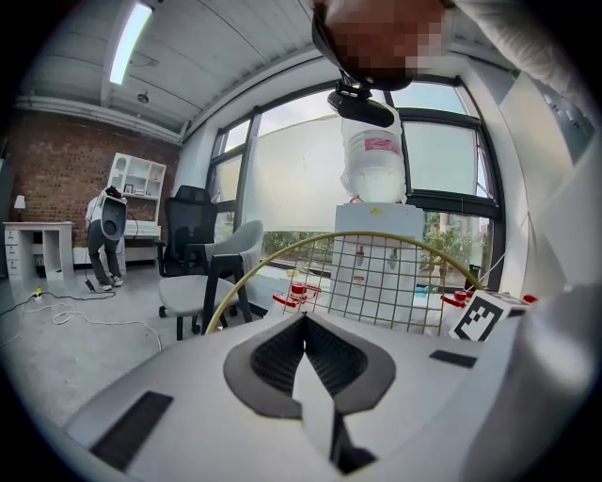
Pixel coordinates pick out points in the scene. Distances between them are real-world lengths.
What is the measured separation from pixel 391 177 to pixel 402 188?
0.242ft

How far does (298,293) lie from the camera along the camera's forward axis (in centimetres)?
54.1

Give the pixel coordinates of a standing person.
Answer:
(104, 235)

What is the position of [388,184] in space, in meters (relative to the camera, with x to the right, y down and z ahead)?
(0.330, -0.223, 0.473)

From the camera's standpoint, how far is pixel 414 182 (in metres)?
0.869

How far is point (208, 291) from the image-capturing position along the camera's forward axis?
1.392 ft

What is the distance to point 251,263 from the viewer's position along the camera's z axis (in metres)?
0.567

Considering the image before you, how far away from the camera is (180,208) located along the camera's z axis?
102.7cm

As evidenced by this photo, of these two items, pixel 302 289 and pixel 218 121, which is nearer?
pixel 302 289

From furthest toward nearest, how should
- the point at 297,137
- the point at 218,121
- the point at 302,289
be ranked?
the point at 218,121 > the point at 297,137 > the point at 302,289

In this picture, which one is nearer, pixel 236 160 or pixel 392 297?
pixel 392 297

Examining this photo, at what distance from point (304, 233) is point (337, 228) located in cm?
88.1

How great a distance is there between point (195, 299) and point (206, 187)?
2.302m

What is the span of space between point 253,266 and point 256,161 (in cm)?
159.1

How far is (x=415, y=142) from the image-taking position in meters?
0.841

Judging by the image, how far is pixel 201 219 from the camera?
1.191m

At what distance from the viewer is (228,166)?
194.7 centimetres

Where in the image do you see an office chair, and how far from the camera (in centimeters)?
[198,269], 88.8 centimeters

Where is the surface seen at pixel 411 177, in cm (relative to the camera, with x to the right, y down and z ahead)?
(84.7, -50.0, 87.9)
